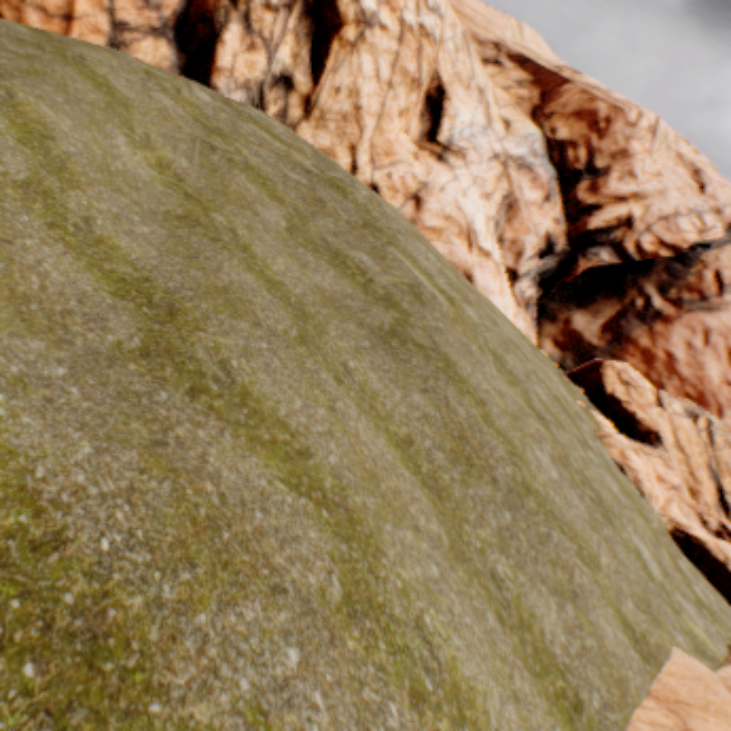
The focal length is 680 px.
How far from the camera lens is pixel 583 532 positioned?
1210 centimetres

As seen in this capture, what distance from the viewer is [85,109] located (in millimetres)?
11161

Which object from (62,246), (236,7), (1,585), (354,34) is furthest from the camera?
(354,34)

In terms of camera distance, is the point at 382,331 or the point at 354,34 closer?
the point at 382,331

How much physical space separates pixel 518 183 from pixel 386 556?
31.0 meters

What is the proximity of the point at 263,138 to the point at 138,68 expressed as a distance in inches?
150

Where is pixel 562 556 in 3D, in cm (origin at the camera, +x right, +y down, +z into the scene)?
(266, 256, 1056)

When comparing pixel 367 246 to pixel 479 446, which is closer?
pixel 479 446

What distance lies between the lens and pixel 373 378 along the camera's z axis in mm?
10607

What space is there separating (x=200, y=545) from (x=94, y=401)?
167 cm

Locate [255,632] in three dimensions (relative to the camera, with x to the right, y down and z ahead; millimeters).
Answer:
(-747, 1694, 4668)

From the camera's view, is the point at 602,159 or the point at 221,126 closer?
the point at 221,126

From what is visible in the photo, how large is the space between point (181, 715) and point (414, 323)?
32.4 ft

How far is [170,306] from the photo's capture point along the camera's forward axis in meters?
7.93

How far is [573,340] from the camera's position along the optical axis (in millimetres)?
39762

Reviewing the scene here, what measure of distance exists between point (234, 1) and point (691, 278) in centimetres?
3129

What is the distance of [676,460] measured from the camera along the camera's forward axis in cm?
2709

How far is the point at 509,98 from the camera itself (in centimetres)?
3693

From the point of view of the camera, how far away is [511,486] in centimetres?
1091

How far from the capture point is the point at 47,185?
8.32 meters

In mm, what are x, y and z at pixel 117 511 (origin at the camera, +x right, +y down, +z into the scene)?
(-1770, 1014, 4813)

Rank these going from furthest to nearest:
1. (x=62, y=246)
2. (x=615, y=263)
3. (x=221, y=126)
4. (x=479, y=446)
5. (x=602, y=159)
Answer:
(x=615, y=263)
(x=602, y=159)
(x=221, y=126)
(x=479, y=446)
(x=62, y=246)

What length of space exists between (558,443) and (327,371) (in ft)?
22.9
